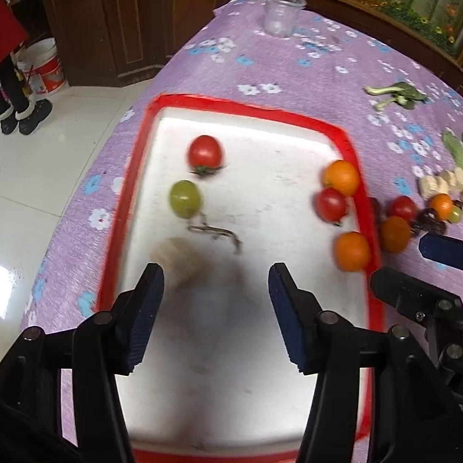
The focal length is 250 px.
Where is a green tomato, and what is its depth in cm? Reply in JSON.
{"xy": [186, 199], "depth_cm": 18.3}
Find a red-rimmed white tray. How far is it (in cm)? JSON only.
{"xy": [215, 394], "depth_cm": 14.1}
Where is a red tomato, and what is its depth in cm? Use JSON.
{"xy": [329, 202], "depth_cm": 19.6}
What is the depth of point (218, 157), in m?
0.202
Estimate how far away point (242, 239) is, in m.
0.198
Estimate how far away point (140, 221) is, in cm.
19.4
